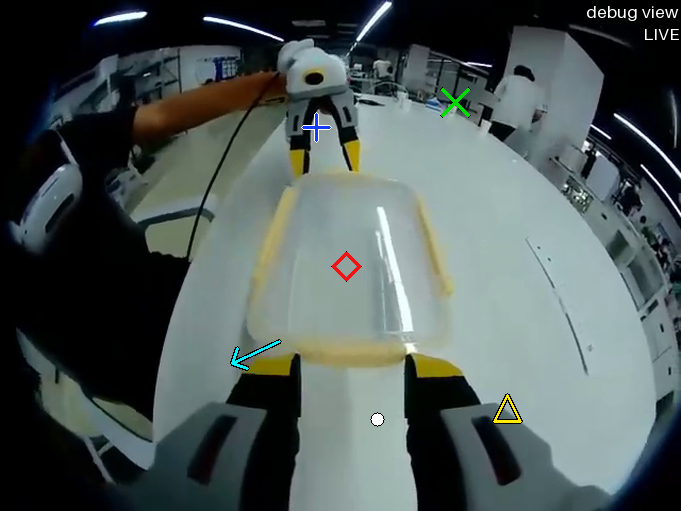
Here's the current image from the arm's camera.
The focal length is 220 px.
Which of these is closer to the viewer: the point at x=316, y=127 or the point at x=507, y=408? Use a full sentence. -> Depth-wise, of the point at x=316, y=127 and the point at x=507, y=408, the nearer is the point at x=507, y=408.
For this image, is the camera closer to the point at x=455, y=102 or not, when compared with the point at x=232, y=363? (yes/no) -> no
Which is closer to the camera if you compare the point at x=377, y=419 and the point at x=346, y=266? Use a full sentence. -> Of the point at x=377, y=419 and the point at x=346, y=266, the one in front from the camera's view is the point at x=377, y=419.
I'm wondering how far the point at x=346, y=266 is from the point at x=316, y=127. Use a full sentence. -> The Euclidean distance from the point at x=316, y=127 to the point at x=346, y=266 measures 22.7 inches.
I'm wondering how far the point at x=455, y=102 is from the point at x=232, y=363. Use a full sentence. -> From the point at x=232, y=363 to the point at x=455, y=102 it is 279.0 inches.
